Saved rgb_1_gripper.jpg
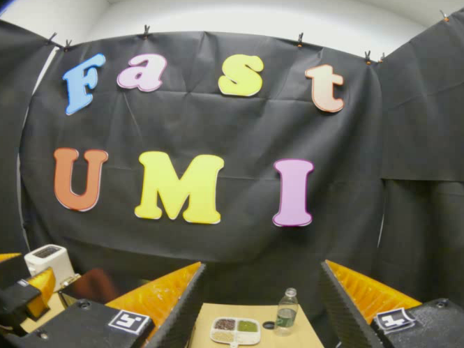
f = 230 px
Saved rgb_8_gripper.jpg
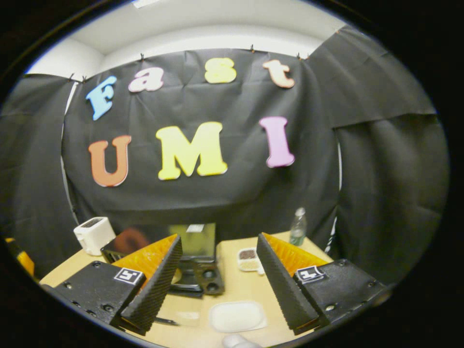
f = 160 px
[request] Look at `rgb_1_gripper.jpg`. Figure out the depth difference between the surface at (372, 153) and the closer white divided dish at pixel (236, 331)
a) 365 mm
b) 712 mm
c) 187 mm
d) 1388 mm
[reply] a)
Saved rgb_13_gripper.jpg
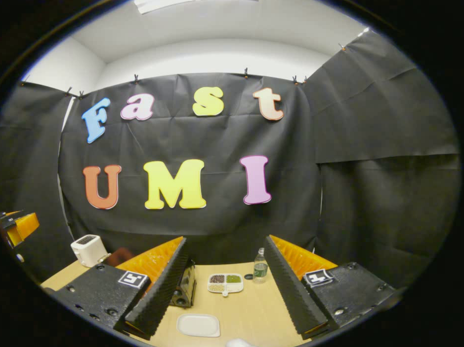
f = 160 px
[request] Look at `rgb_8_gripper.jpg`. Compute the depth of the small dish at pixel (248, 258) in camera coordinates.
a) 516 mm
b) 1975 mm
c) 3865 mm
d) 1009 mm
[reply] a)
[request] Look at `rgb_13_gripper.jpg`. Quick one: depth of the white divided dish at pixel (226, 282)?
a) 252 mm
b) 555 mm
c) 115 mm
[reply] b)
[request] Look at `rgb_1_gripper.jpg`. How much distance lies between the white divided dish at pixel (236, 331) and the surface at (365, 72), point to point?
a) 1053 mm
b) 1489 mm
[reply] b)
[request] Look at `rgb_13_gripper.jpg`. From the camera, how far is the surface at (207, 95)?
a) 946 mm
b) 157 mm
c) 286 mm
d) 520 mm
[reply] a)
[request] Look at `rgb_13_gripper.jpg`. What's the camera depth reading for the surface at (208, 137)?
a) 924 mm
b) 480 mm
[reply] a)
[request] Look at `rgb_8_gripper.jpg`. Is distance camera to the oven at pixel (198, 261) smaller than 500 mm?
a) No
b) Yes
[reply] b)
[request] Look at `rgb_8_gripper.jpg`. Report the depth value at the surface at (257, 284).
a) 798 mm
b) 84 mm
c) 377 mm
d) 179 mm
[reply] c)
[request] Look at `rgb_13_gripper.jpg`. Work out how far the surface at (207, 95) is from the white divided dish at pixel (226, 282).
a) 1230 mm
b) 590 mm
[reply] a)
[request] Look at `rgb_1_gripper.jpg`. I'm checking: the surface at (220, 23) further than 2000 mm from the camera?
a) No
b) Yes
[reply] a)
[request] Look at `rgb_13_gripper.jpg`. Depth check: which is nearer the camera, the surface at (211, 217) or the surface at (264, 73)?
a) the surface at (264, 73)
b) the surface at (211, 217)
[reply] b)
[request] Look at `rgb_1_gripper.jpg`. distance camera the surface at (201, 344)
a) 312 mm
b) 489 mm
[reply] b)
